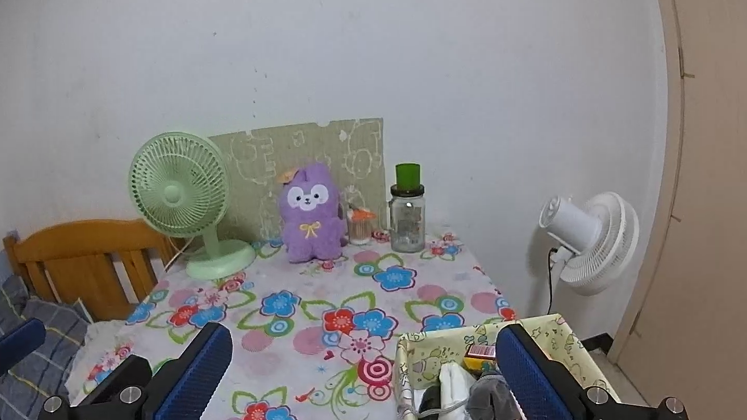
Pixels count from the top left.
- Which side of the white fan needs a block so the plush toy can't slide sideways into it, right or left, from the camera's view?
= left
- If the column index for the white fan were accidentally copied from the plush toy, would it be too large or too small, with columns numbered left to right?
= too small
